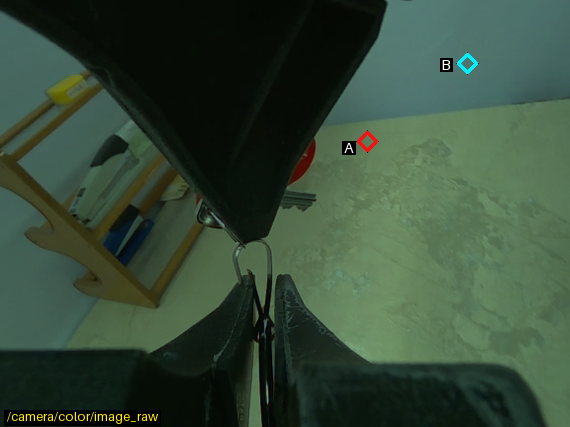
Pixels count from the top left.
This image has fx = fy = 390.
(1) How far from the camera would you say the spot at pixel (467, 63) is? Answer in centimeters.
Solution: about 63.1cm
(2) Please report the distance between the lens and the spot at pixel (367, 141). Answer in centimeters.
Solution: about 68.1cm
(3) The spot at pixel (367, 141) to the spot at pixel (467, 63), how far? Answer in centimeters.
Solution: about 20.3cm
